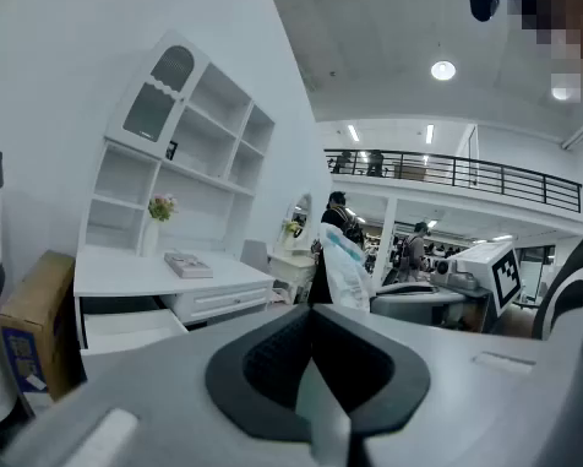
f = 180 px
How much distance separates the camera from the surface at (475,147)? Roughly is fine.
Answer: 356 centimetres.
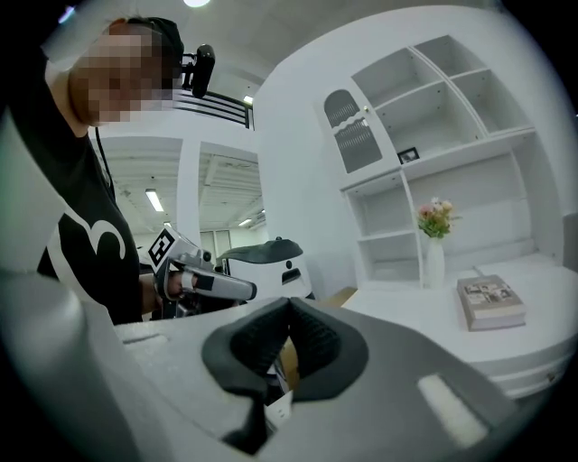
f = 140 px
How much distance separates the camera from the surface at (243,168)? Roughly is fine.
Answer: 244 centimetres.
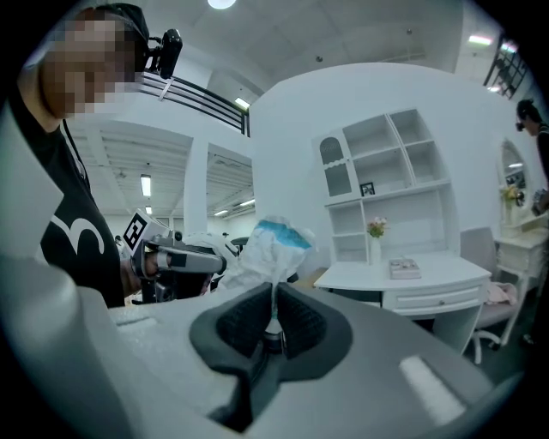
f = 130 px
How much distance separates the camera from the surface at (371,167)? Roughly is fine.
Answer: 101 centimetres.
